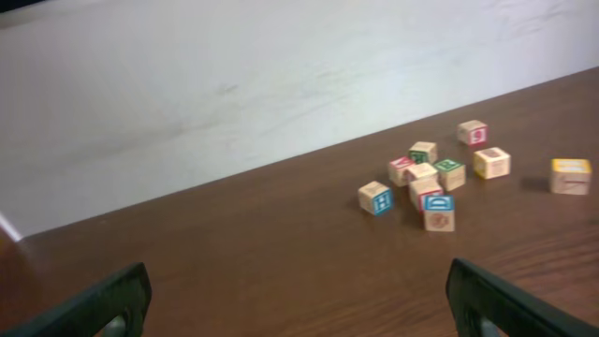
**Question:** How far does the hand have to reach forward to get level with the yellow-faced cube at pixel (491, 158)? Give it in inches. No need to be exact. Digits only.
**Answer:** 12

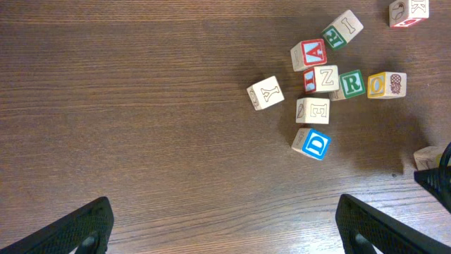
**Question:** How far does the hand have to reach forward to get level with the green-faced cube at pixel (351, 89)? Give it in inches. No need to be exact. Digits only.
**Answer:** 8

